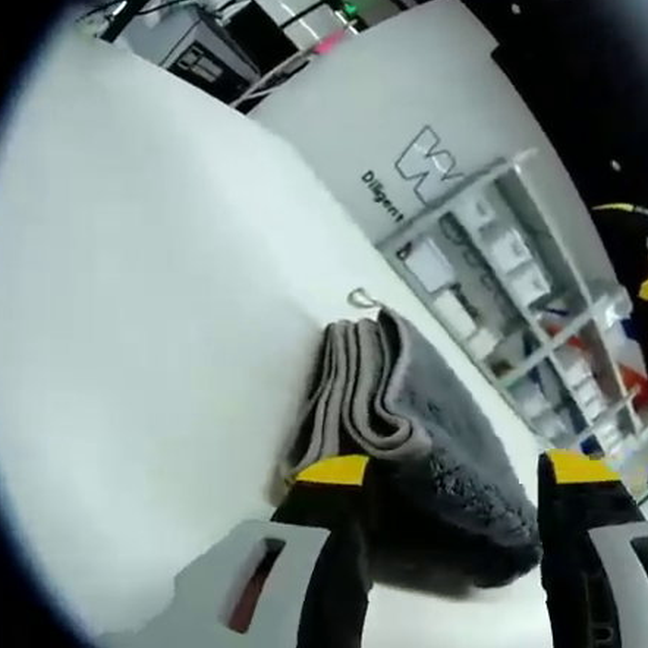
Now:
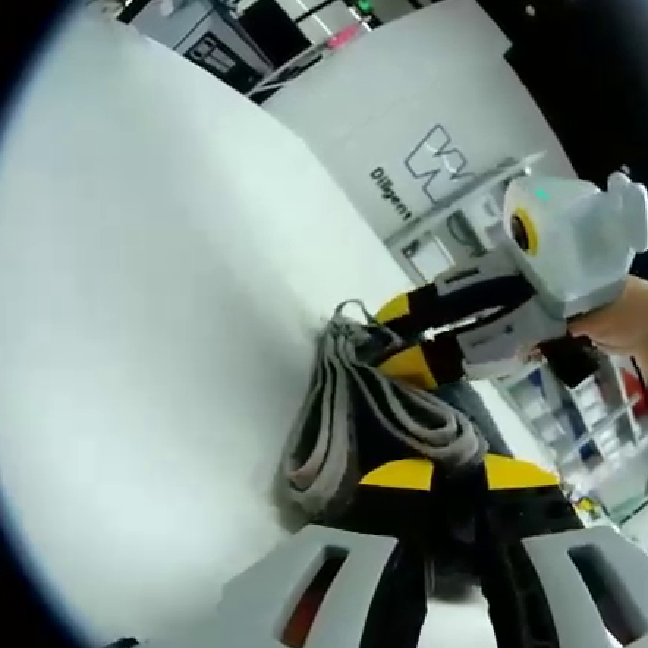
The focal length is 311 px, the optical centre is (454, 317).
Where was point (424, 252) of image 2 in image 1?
[417, 254]
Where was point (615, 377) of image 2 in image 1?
[612, 371]
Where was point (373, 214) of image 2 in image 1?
[365, 219]
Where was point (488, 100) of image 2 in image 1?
[477, 100]
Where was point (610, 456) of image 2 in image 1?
[612, 450]
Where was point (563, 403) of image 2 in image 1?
[563, 399]
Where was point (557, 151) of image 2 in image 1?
[547, 149]
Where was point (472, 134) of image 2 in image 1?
[461, 134]
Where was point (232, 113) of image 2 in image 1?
[220, 124]
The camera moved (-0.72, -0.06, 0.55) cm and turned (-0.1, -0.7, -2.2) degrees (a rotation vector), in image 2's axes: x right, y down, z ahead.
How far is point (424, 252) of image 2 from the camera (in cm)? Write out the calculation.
Match in image 1: (417, 254)
Lens distortion: small
Without the rotation = (417, 254) rotated by (0.1, 0.7, 2.2) degrees = (423, 252)
Disparity in x = 423 - 424 = -1 px, too small to triangulate
Depth ≈ 251.5 cm
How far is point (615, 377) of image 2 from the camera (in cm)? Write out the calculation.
Match in image 1: (612, 371)
Lens distortion: too large to triangulate
Depth ≈ 324.3 cm
